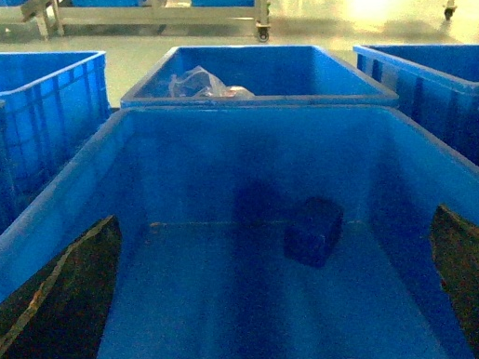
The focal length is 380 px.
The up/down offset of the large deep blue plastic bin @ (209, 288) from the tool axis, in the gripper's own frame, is 259 mm down.
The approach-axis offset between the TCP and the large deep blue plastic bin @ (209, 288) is 183 mm.
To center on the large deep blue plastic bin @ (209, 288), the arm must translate left.
